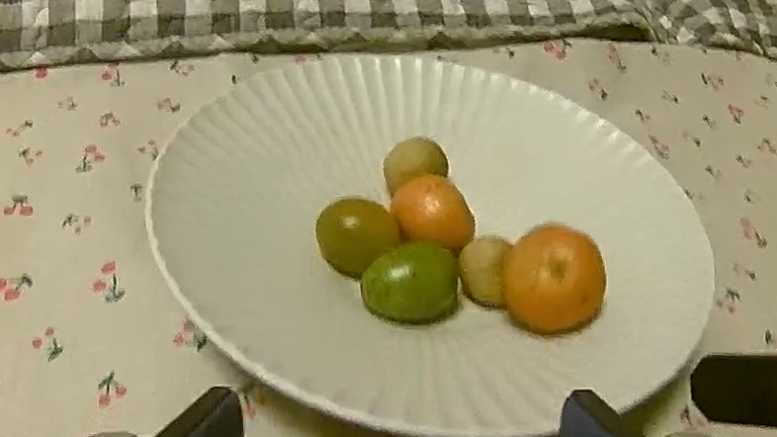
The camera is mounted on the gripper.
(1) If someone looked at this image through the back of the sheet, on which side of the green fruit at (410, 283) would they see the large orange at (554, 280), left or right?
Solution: left
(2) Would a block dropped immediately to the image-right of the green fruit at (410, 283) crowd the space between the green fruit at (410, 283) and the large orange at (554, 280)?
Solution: yes
